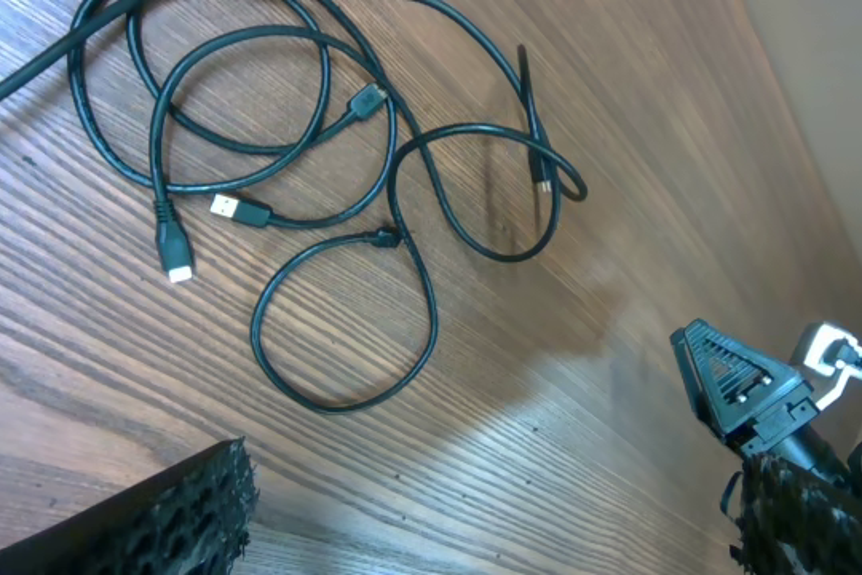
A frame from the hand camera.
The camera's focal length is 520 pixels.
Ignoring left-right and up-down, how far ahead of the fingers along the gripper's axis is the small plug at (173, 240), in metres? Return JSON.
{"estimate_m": 0.186}
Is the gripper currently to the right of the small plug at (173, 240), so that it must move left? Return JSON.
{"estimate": true}
